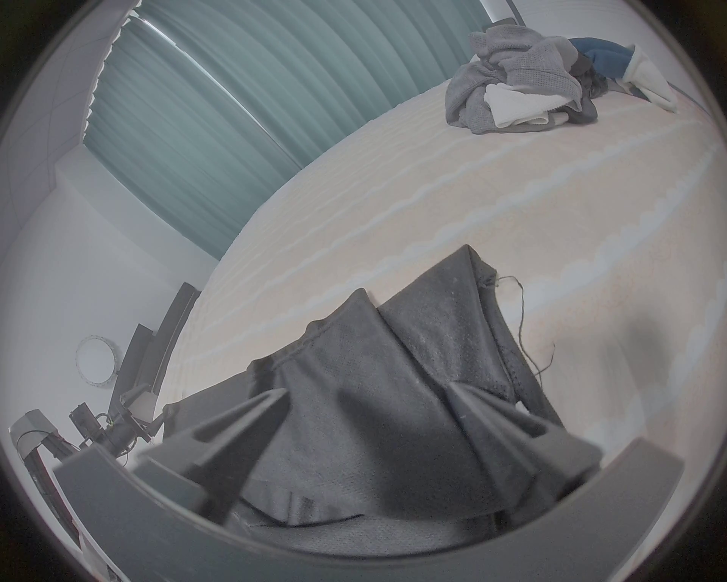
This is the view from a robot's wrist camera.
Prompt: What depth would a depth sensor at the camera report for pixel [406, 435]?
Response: 8.4 centimetres

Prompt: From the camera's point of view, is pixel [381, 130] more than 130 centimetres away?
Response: No

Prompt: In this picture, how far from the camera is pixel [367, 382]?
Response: 11.3 centimetres

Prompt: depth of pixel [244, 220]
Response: 167.3 centimetres

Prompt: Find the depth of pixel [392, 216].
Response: 19.8 centimetres

